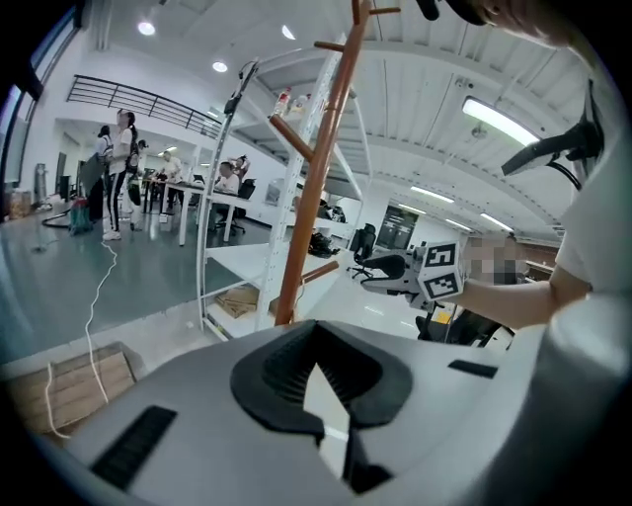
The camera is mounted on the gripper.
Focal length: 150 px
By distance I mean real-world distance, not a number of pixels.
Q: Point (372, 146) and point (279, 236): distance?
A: 351 centimetres
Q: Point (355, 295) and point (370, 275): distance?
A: 109 centimetres
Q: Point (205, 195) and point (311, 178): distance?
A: 83 centimetres
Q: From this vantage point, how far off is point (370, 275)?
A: 322 centimetres
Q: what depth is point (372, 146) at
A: 282 centimetres
